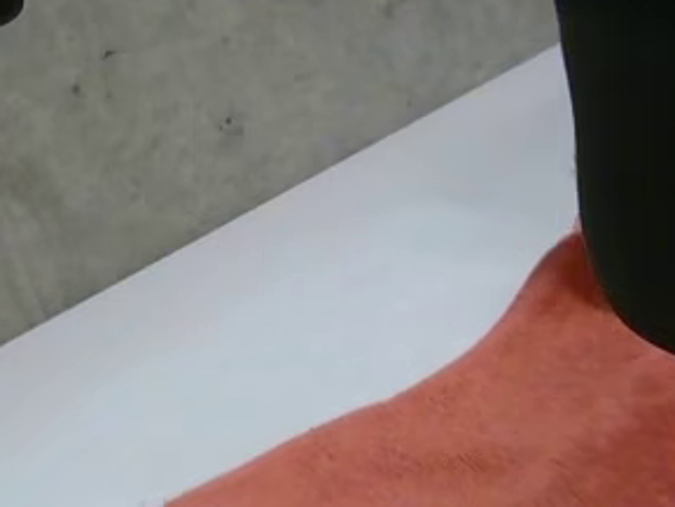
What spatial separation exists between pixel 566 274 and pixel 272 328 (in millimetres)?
165

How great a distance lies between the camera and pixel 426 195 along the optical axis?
2.131ft

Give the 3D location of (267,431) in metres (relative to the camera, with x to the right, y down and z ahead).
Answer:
(-0.032, 0.080, 0.417)

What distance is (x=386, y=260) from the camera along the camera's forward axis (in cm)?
55.9

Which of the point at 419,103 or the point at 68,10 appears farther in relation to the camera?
the point at 419,103

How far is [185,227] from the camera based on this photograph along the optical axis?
29.58 inches

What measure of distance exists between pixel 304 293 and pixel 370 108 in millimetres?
339

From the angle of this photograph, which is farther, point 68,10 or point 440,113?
point 440,113

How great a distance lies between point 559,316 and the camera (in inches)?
16.81

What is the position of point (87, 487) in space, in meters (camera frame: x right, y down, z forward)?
(-0.117, 0.109, 0.421)

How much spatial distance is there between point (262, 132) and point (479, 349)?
415 millimetres

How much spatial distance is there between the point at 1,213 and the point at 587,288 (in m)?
0.429

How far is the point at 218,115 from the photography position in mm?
760

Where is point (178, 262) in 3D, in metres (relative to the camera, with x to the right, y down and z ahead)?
(-0.125, 0.007, 0.711)

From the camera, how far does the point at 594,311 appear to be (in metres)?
0.426

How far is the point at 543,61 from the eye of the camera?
3.055 ft

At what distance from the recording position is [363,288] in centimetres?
53.2

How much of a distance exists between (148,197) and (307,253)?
173 millimetres

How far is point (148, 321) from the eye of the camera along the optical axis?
60.4 centimetres

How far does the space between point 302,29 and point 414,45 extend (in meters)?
0.128
